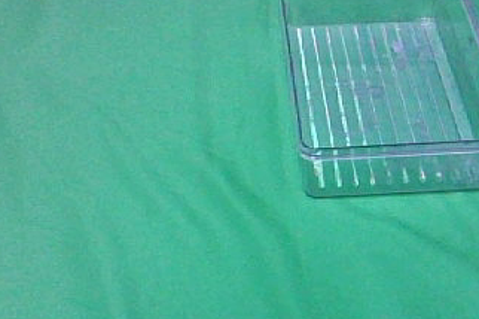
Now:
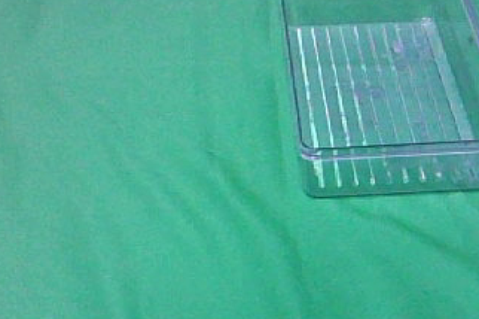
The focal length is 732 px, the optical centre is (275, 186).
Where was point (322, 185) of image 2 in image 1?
[322, 185]
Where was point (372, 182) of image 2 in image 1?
[372, 182]
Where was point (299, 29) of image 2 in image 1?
[299, 28]
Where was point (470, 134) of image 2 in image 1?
[471, 134]
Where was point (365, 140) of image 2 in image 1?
[365, 140]
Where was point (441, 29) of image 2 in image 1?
[441, 28]
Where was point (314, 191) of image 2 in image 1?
[314, 191]
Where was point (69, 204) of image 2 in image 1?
[69, 205]
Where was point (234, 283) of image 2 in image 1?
[234, 284]
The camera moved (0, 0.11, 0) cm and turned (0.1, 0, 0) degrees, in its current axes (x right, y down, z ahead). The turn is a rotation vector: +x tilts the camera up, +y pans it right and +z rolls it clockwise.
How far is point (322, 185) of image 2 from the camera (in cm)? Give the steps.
In image 1: (322, 185)
Lens distortion: small
With the camera's turn undone = (322, 185) rotated by (-0.1, 0, 0) degrees = (322, 186)
Shift in y = 186 - 185 = 1 px, too small to triangulate
Depth by eye ≈ 46.6 cm
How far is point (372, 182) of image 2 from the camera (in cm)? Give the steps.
In image 1: (372, 182)
Lens distortion: small
With the camera's turn undone = (372, 182) rotated by (-0.1, 0, 0) degrees = (372, 183)
Shift in y = 183 - 182 = 1 px, too small to triangulate
Depth by eye ≈ 46.8 cm
